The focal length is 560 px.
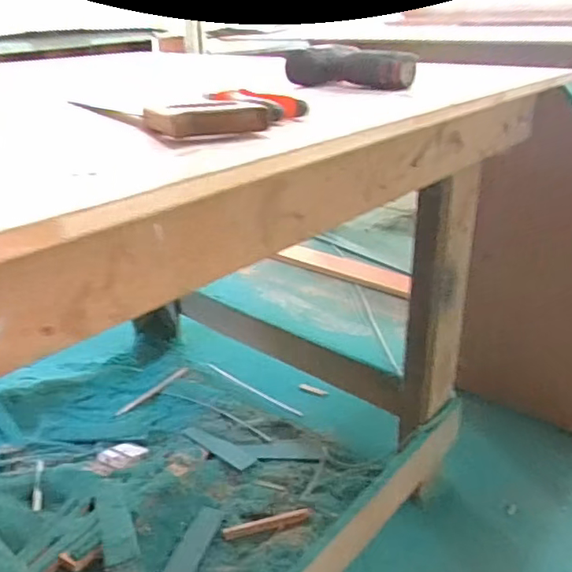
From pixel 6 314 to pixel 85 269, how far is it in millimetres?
61

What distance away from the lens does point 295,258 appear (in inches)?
91.54

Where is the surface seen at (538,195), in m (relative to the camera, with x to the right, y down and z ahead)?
(0.550, -0.198, 1.227)

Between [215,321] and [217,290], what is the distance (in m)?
0.222

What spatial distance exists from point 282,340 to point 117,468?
0.601 metres

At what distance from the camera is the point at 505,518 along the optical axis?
111.4 centimetres

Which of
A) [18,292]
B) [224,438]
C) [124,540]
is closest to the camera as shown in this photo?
[18,292]

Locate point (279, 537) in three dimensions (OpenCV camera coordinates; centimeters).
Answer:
(-1.3, 48.5, 108.6)

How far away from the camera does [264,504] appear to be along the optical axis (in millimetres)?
1149

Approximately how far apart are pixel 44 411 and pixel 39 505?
13.59 inches

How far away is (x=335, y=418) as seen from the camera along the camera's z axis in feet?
4.557

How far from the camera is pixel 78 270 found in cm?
40.2

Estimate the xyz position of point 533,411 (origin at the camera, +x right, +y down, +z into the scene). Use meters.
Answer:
(0.661, 0.336, 1.508)

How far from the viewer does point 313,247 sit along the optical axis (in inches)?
95.24

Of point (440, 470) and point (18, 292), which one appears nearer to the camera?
point (18, 292)

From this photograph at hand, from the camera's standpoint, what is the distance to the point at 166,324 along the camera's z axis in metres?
1.703

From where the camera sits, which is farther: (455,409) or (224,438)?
(224,438)

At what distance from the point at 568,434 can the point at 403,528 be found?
0.565 metres

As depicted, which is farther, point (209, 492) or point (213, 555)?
point (209, 492)

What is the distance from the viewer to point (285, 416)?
1.393 meters

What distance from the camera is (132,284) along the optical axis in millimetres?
440

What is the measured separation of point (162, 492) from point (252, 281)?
1.011m

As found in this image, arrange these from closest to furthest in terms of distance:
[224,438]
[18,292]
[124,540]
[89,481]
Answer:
1. [18,292]
2. [124,540]
3. [89,481]
4. [224,438]
